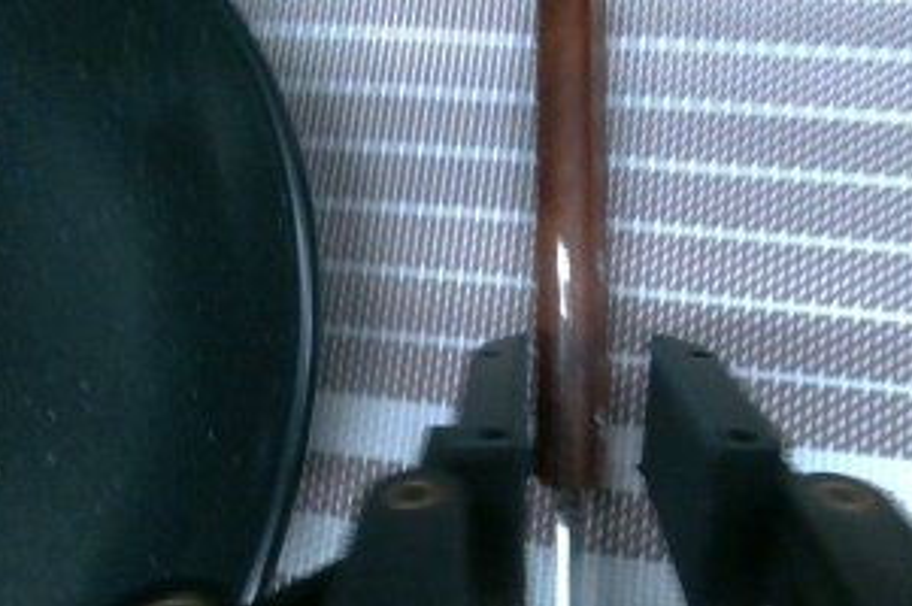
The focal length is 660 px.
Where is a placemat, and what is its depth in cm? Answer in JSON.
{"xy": [865, 228], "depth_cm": 11.8}
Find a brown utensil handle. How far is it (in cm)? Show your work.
Position in the image: (568, 183)
Opposite edges: (534, 245), (603, 244)
Size in the image = √((603 - 534)² + (245 - 244)²) = 69 px
True size ≈ 1.0 cm
Depth = focal length × true size / size in the image = 660 × 1.0 / 69 = 9.6 cm
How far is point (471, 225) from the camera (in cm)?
12.7
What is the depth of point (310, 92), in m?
0.135
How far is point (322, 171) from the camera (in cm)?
13.2
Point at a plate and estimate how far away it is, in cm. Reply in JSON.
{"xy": [65, 304], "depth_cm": 12.3}
